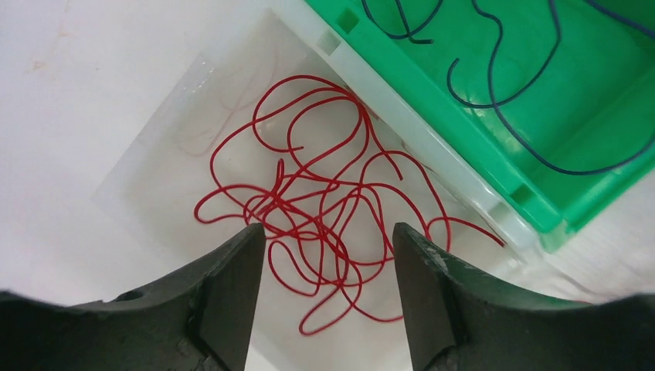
- So is point [553, 117] further from the camera than 8 centimetres, would you say? Write 1 for yes and 0 for no.
- 1
- What is the depth value of point [494, 110]? Roughly is fine. Write numbers in words.
- Nineteen centimetres.
- Which is farther from the spot the photo was taken from, point [430, 348] or point [303, 144]?
- Point [303, 144].
